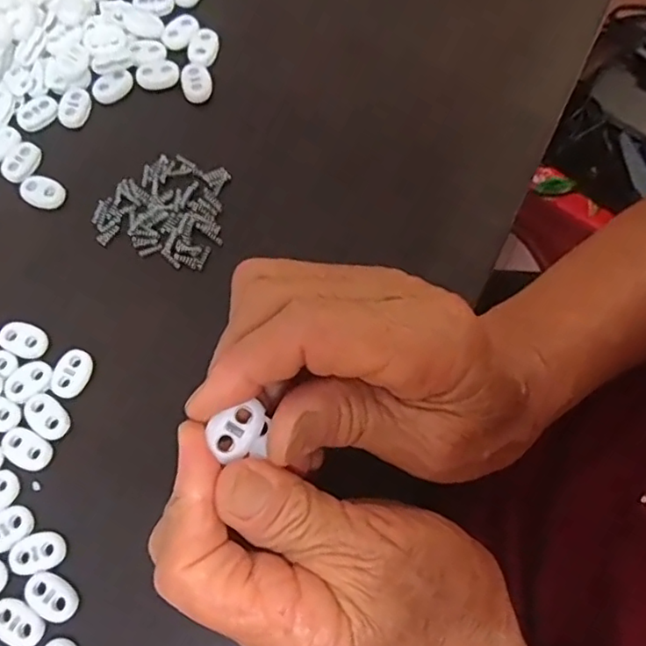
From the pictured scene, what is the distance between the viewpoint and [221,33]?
0.344 m

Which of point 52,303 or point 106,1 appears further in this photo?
point 106,1

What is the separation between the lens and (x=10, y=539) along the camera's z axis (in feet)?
0.768

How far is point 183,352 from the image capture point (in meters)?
0.276

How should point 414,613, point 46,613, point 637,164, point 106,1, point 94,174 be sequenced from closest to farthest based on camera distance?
point 414,613, point 46,613, point 94,174, point 106,1, point 637,164

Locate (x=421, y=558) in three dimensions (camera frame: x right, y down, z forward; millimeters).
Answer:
(29, 71, 181)

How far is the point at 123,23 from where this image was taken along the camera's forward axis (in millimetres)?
335

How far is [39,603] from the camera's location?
0.226m

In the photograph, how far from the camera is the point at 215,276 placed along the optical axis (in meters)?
0.292

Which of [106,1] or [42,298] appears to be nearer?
[42,298]

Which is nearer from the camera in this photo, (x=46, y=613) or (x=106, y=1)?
(x=46, y=613)

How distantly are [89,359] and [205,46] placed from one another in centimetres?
18.2

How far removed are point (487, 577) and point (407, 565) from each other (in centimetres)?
3.5

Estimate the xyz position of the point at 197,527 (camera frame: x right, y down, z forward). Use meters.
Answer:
(-0.036, 0.058, 0.167)

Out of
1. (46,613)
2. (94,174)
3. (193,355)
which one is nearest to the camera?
(46,613)

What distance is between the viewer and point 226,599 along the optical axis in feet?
0.525

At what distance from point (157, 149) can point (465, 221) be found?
0.161 m

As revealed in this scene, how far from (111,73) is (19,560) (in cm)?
24.5

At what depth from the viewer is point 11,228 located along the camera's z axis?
11.59 inches

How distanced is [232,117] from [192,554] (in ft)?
0.788

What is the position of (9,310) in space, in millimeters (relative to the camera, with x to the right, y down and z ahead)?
(-147, -6, 276)

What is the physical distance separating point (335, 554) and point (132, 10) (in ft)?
1.012

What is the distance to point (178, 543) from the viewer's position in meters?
0.166
